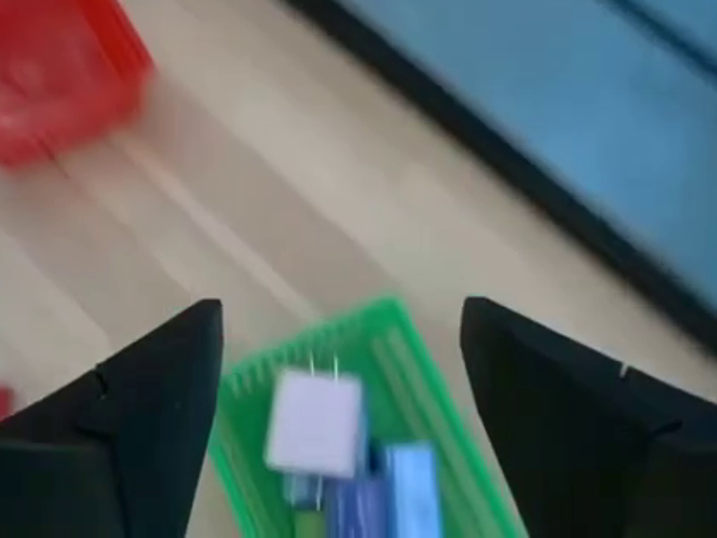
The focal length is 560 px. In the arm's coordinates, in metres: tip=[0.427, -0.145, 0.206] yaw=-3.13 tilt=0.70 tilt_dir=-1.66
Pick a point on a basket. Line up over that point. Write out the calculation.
Basket: pixel (411, 370)
Going straight down, the gripper lands at: (290, 379)
Error right in the picture ≈ 0.061 m
Error up in the picture ≈ 0.005 m
Picture right, in the arm's axes = (cos(yaw), sin(yaw)) = (cos(-3.13), sin(-3.13)) = (-1.000, -0.012)
Picture up, in the arm's axes = (-sin(yaw), cos(yaw)) = (0.012, -1.000)
Move = error right × picture right + error up × picture up = 0.061 × (-1.000, -0.012) + 0.005 × (0.012, -1.000) = (-0.061, -0.006) m
New position = tip + move = (0.427, -0.145) + (-0.061, -0.006) = (0.366, -0.151) m
Distance to move = √((-0.061)² + (-0.006)²) = 0.061 m
Lined up already (within 0.02 m)? 0.061 ≥ 0.02, so no
